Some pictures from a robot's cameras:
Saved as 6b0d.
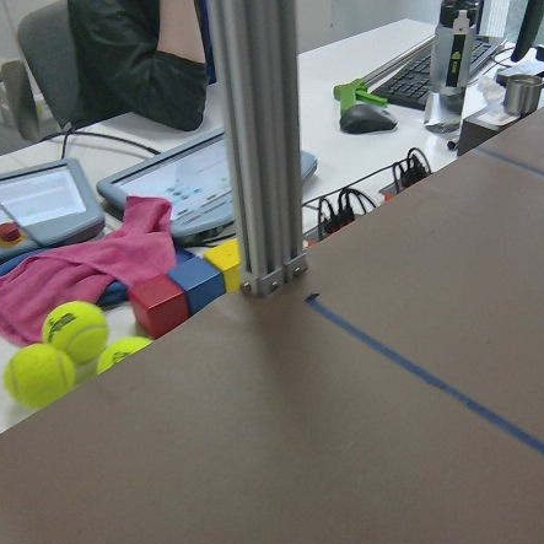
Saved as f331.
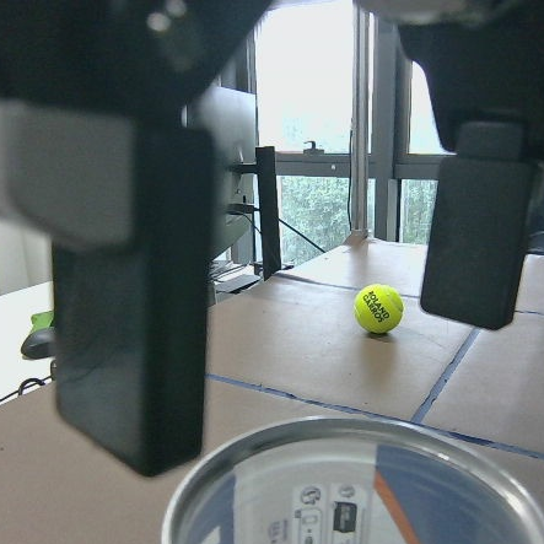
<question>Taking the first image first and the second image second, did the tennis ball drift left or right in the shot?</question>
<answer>Right</answer>
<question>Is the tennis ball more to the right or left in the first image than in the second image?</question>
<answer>Left</answer>
